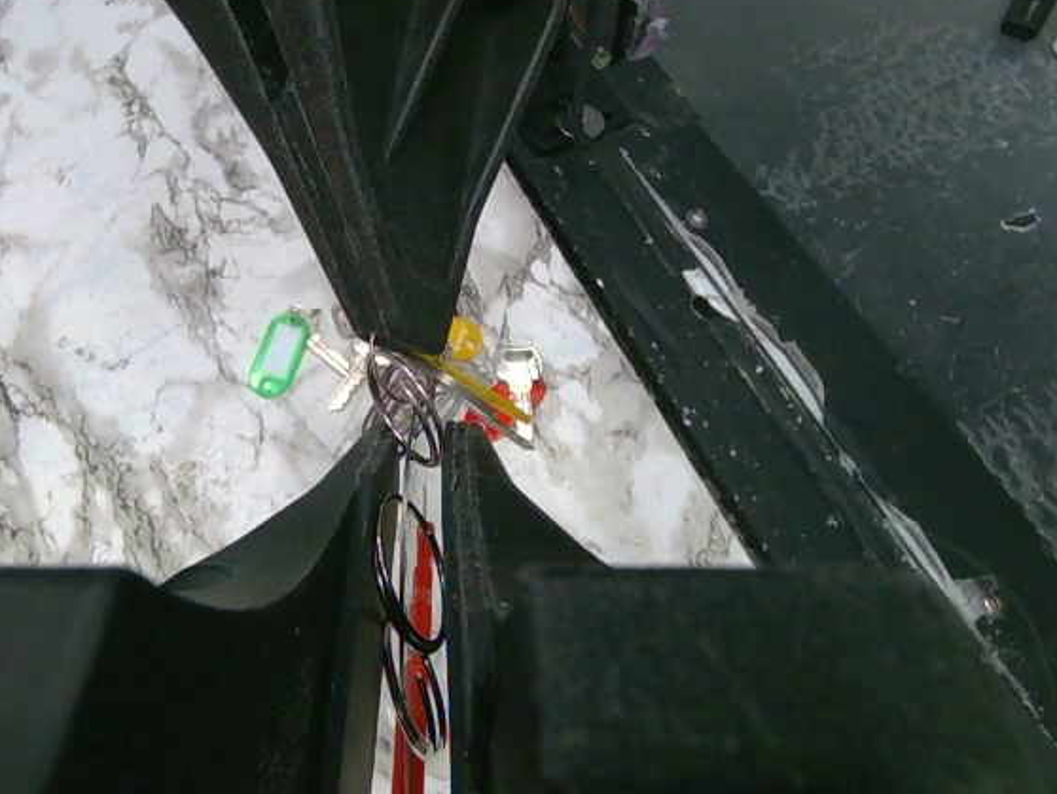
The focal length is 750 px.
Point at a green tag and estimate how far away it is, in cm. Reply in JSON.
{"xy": [283, 349], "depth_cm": 38.8}
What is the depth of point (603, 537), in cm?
34.5
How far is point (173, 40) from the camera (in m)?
0.515
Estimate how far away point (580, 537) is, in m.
0.345
